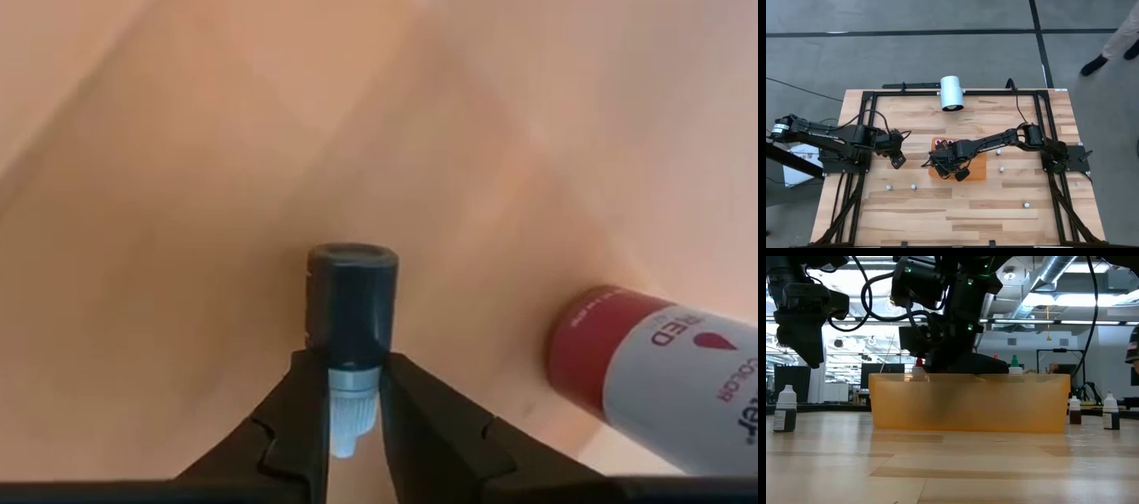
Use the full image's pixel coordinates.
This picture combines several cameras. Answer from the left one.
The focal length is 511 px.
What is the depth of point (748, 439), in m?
0.087
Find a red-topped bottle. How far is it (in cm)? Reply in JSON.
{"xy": [671, 375], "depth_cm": 10.3}
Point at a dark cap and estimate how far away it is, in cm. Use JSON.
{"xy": [352, 297], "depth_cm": 9.4}
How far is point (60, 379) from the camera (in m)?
0.101
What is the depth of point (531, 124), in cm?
11.6
